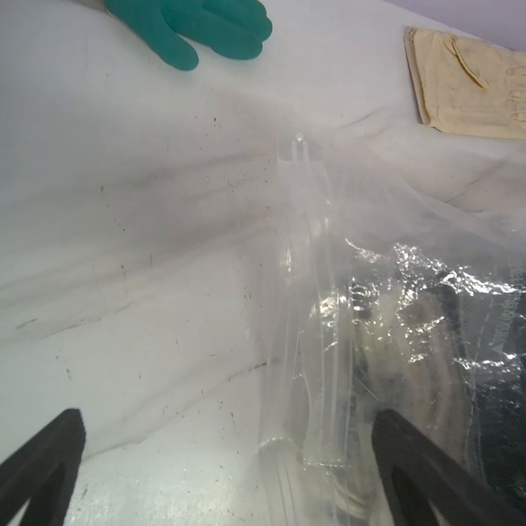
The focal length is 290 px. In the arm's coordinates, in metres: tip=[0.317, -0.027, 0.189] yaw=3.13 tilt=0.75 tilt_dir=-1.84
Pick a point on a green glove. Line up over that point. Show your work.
Green glove: pixel (229, 24)
Spot straight below the gripper: (190, 372)
Gap right in the image ≈ 0.024 m
Gap up in the image ≈ 0.321 m
Image right, in the arm's axes = (cos(yaw), sin(yaw)) = (cos(3.13), sin(3.13)) = (-1.000, 0.012)
Image up, in the arm's axes = (-sin(yaw), cos(yaw)) = (-0.012, -1.000)
Move = gap right × image right + gap up × image up = 0.024 × (-1.000, 0.012) + 0.321 × (-0.012, -1.000) = (-0.028, -0.321) m
Goal = tip + move = (0.317, -0.027) + (-0.028, -0.321) = (0.289, -0.348) m
Length of the move = √((-0.028)² + (-0.321)²) = 0.322 m
Lined up to begin with (within 0.02 m)? 0.322 ≥ 0.02, so no
